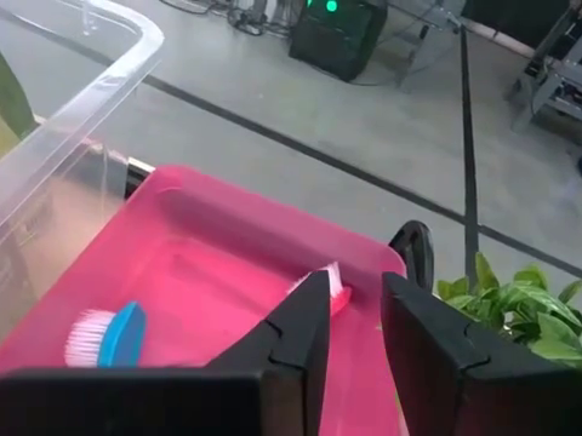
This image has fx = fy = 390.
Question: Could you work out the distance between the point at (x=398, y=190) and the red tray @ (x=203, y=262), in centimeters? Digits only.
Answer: 177.6

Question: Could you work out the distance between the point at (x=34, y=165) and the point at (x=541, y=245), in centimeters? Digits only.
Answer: 227.0

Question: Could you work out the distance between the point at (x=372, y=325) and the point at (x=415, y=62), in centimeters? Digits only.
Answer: 307.6

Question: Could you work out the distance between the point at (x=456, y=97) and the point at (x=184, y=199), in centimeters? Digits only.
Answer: 310.0

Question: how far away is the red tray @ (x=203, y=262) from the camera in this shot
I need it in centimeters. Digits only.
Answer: 31.7

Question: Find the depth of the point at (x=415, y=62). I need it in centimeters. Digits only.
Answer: 295.8

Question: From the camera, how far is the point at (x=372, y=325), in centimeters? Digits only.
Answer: 30.4

